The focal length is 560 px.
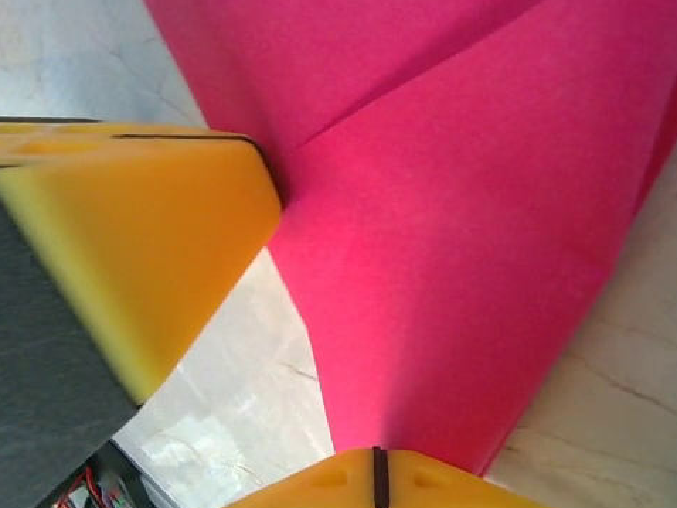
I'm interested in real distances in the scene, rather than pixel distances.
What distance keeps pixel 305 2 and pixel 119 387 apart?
0.189 ft

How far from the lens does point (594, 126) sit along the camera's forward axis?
2.13 inches

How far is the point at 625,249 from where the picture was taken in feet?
0.19

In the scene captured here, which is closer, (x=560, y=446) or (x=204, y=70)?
(x=560, y=446)

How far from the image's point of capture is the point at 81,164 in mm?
70

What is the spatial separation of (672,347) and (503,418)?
0.095 ft

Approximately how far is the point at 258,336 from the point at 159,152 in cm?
6.4

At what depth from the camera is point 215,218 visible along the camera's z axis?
0.278 ft

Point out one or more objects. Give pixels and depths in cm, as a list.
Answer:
- paper [495, 212]: 6.6 cm

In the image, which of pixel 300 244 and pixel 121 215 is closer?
pixel 121 215

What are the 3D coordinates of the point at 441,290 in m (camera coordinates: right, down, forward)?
(0.015, 0.005, 0.078)

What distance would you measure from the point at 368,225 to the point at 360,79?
0.02 meters

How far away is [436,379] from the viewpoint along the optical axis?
8.6 cm

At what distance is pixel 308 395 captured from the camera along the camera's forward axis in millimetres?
128

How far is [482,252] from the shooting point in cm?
7.0

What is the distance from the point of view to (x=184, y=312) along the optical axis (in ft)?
0.26

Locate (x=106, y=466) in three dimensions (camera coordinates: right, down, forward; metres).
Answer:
(-0.144, 0.133, 0.350)

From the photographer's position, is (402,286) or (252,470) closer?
(402,286)
